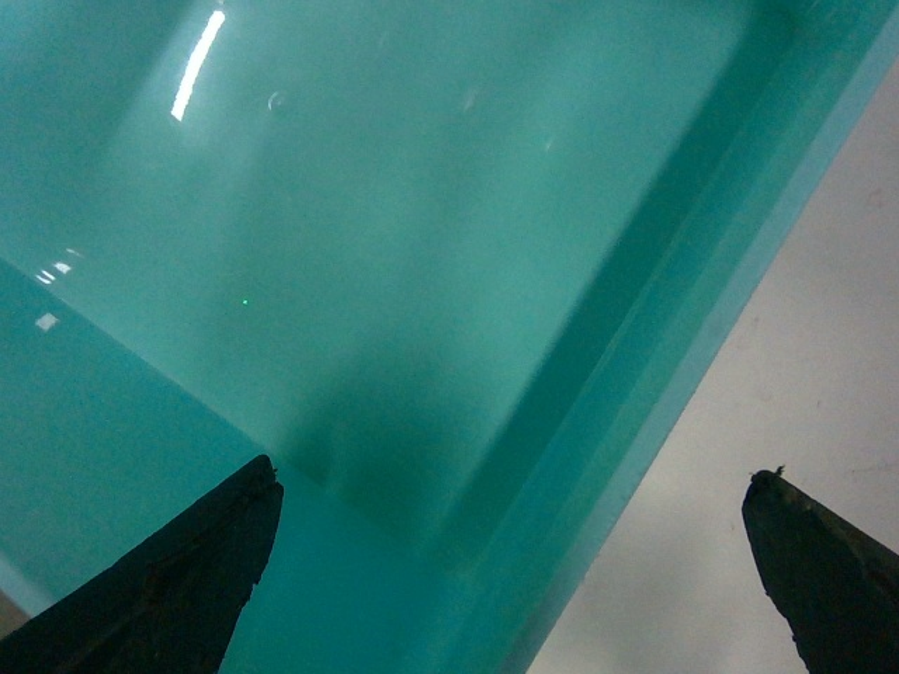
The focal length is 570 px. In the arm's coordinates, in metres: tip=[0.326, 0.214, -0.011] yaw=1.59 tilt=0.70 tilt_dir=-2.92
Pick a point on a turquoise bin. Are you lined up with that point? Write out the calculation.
Turquoise bin: pixel (426, 252)
Spot straight below the gripper: (532, 461)
Gap right in the picture: about -0.036 m
Gap up in the picture: about 0.070 m
Picture right, in the arm's axes = (cos(yaw), sin(yaw)) = (cos(1.59), sin(1.59)) = (-0.019, 1.000)
Picture up, in the arm's axes = (-sin(yaw), cos(yaw)) = (-1.000, -0.019)
Move = gap right * picture right + gap up * picture up = -0.036 * (-0.019, 1.000) + 0.070 * (-1.000, -0.019) = (-0.069, -0.037) m
Target = tip + move = (0.326, 0.214) + (-0.069, -0.037) = (0.257, 0.177) m
Distance to move = sqrt((-0.069)^2 + (-0.037)^2) = 0.078 m
Lined up (within 0.02 m)? 0.078 >= 0.02, so no
